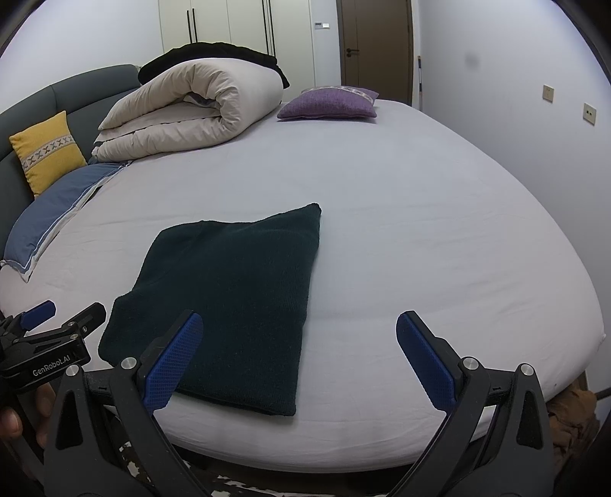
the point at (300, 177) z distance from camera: 49.8 cm
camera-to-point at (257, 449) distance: 14.9 cm
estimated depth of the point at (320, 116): 85.8 cm
